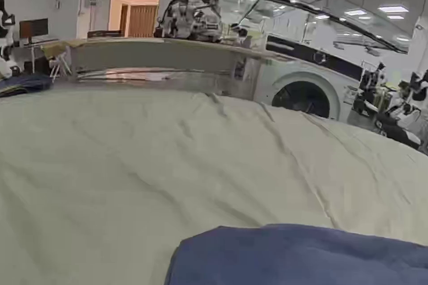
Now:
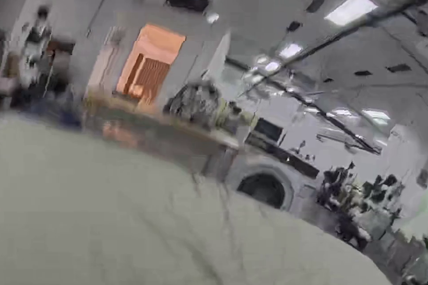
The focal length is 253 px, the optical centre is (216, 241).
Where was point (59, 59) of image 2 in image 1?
[37, 42]
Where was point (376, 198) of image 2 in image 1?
[417, 96]
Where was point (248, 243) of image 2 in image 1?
[324, 175]
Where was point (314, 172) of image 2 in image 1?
[358, 72]
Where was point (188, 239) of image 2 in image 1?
[225, 195]
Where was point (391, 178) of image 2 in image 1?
out of view
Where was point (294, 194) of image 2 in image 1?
[339, 101]
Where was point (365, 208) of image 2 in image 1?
[408, 109]
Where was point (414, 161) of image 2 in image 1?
out of view
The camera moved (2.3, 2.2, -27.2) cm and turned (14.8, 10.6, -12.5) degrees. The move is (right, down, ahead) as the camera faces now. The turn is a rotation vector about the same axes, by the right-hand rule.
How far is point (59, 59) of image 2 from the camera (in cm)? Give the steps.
Same point in image 1: (37, 42)
Lens distortion: too large to triangulate
Estimated depth ≈ 361.7 cm
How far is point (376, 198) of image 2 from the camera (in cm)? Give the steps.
Same point in image 1: (417, 96)
Lens distortion: too large to triangulate
Estimated depth ≈ 404.5 cm
